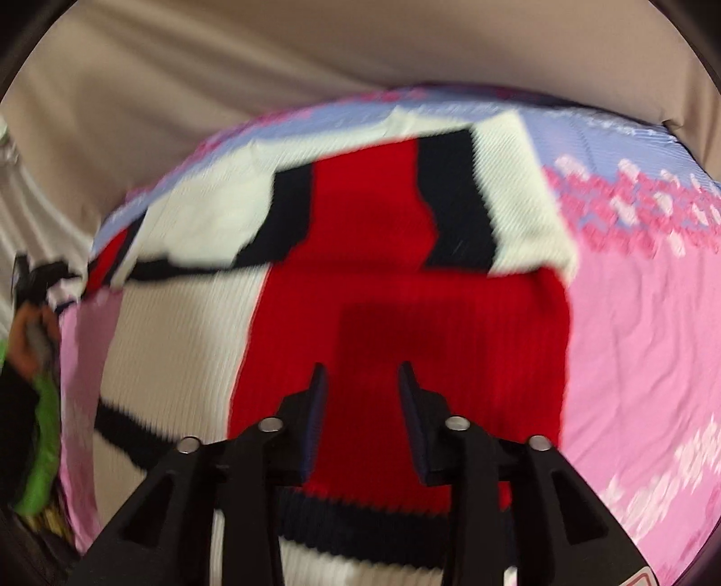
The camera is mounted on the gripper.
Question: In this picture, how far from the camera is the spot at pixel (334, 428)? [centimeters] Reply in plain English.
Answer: It's roughly 17.0 cm from the lens.

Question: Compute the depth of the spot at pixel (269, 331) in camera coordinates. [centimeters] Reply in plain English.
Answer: Looks like 21.2 cm.

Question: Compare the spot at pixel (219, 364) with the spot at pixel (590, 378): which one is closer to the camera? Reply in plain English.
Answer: the spot at pixel (590, 378)

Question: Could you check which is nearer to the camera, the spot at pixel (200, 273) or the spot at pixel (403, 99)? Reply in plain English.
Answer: The spot at pixel (200, 273) sits closer.

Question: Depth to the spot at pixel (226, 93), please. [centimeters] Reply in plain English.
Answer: About 32.6 cm from the camera.

